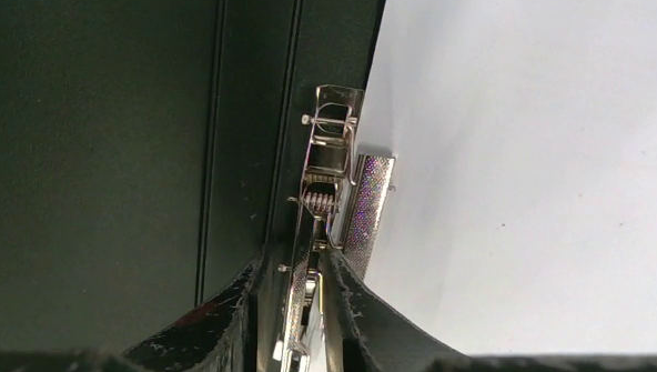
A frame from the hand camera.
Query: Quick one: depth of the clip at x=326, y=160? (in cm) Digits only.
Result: 14.3
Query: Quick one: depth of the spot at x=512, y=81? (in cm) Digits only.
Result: 14.2
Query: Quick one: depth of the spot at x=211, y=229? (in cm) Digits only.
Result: 14.9
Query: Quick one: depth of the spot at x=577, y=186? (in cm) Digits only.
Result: 16.0
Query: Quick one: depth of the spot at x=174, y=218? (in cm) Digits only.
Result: 14.6
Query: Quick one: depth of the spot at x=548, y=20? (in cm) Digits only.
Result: 13.6
